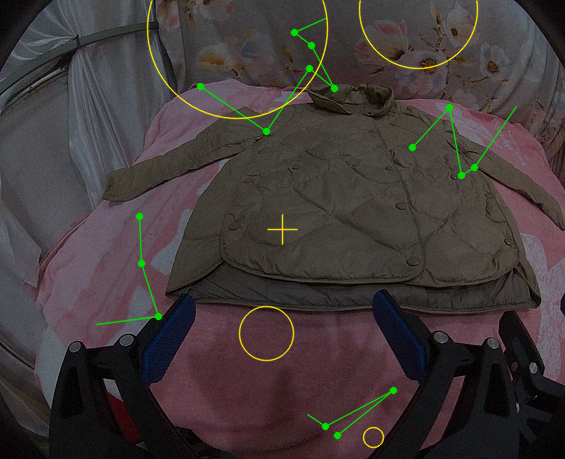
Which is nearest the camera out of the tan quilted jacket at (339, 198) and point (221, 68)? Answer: The tan quilted jacket at (339, 198)
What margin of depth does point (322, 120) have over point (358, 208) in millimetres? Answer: Approximately 218 mm
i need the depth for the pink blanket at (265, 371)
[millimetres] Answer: Approximately 169 mm
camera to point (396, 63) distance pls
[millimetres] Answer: Approximately 463 mm
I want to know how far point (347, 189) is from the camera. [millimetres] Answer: Approximately 268 mm
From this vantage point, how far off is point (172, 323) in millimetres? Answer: Approximately 82 mm
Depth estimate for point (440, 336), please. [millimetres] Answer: Approximately 60 mm
